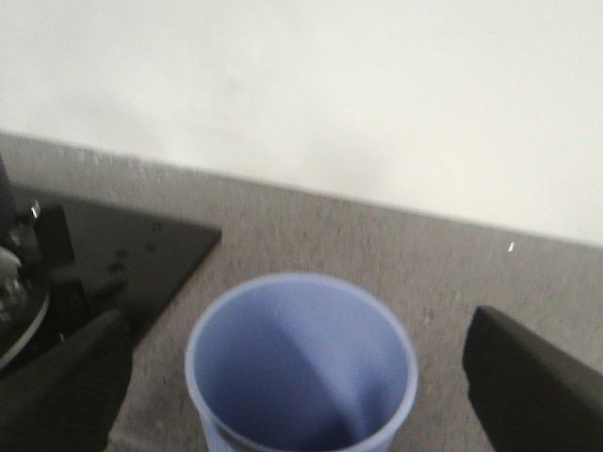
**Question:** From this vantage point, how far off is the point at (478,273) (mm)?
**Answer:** 379 mm

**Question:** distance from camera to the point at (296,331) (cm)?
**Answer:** 20.5 cm

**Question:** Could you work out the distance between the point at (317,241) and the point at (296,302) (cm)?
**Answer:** 20.3 cm

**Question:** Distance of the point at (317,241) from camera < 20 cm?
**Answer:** no

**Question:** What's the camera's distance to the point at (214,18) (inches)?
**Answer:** 15.7 in

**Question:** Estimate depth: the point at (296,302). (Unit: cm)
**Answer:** 20.0 cm

